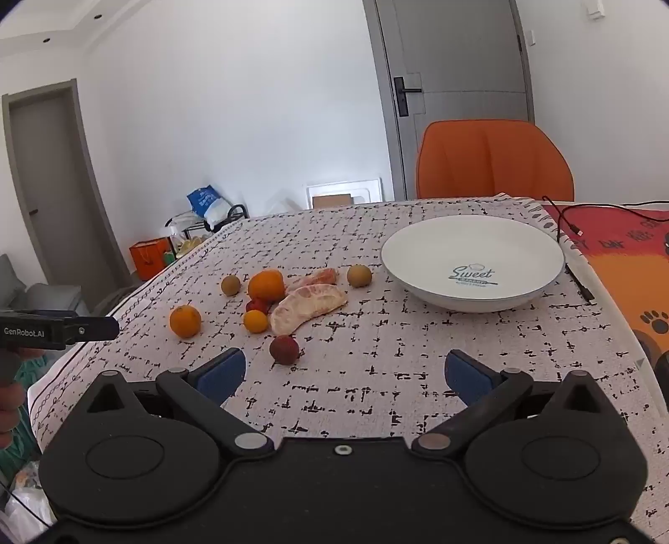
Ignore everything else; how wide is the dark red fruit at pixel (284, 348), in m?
0.026 metres
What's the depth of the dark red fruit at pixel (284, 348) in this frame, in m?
0.256 metres
